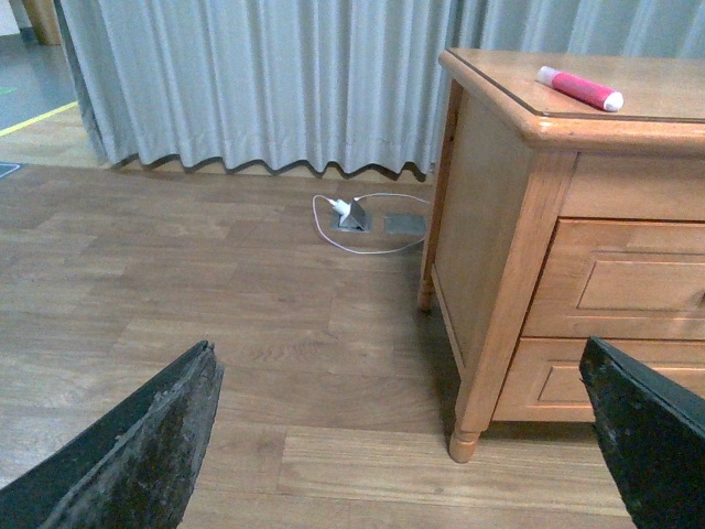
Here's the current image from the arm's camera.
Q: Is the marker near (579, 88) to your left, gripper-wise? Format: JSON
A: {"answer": false}
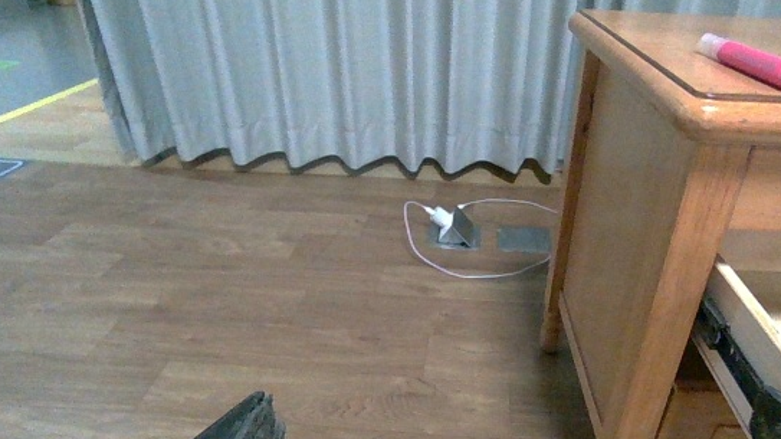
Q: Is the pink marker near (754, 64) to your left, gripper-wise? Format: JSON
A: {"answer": false}
